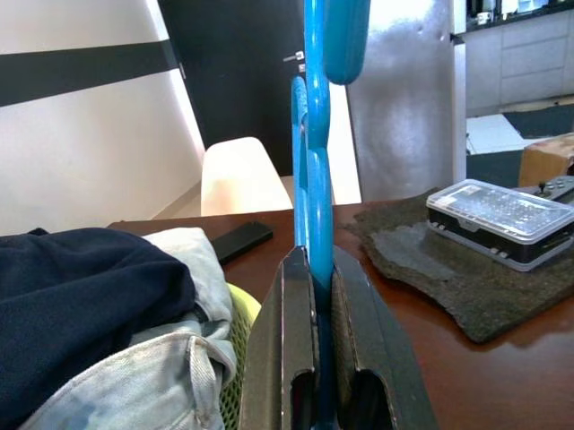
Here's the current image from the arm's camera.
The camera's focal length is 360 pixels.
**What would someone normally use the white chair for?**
It is normally used for sitting on.

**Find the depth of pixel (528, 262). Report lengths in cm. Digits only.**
37.8

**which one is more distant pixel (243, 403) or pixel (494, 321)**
pixel (494, 321)

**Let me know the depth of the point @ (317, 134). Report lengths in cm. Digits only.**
9.1

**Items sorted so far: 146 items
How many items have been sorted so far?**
So far, 146 items have been sorted.

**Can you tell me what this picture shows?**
It shows a dark wooden table with a basket of clothes, a clear-lidded case and a few other things on it, seen past a glossy blue object and dark gripper fingers.

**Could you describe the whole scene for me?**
A dark reddish-brown table holds a yellow-green basket of clothes on the left and a clear-lidded case on a rough dark mat on the right. A glossy blue object rises in the middle, just above the dark fingers of a gripper. Behind the table are a white chair, a dark door and a silvery metallic panel.

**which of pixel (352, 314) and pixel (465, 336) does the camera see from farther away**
pixel (465, 336)

